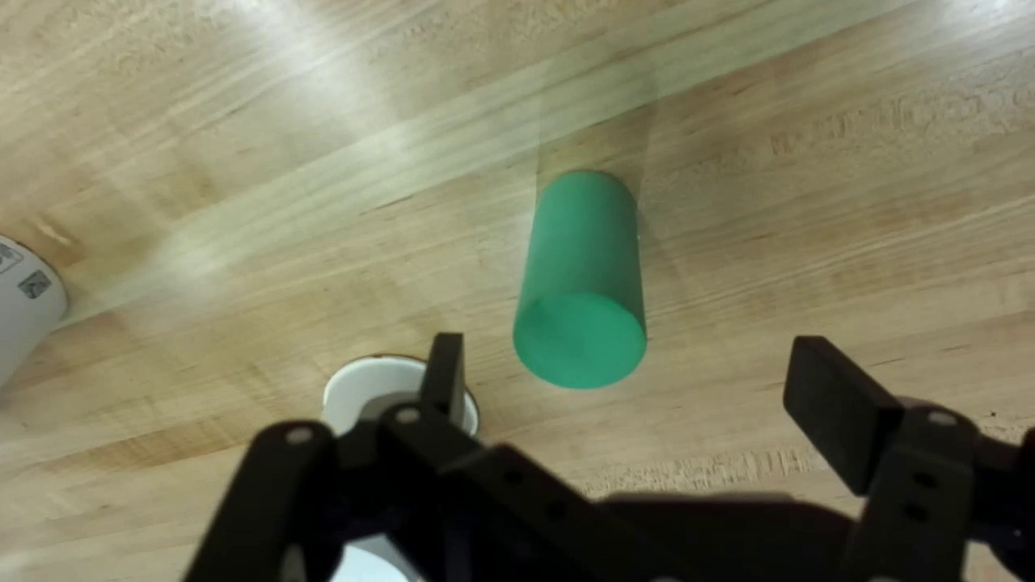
Q: distance the green cylinder at x=580, y=322 and the white paper cup at x=34, y=300
Tell me briefly.
A: approx 10.4 inches
Q: Would a 0.7 inches slot accommodate the green cylinder at x=580, y=322 widthwise? Answer yes or no.
A: no
Q: Which of these is closer to the viewer: the white paper cup at x=34, y=300 or the green cylinder at x=580, y=322? Tell me briefly.
A: I'd say the green cylinder.
